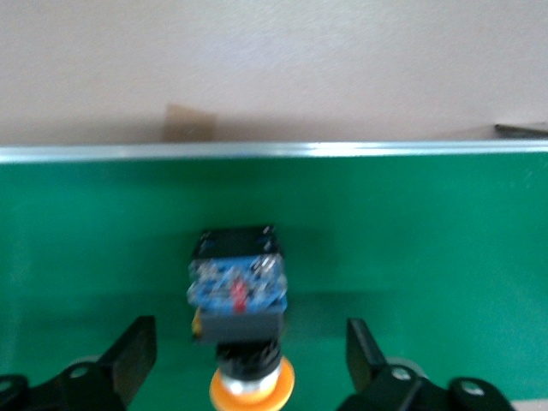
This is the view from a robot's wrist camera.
Along the camera's viewing axis, pixel 111,75 is eighteen centimetres out.
Along the camera's viewing axis, the button at 238,291 is thirteen centimetres out.
Along the camera's viewing axis, pixel 351,226 is fifteen centimetres out.
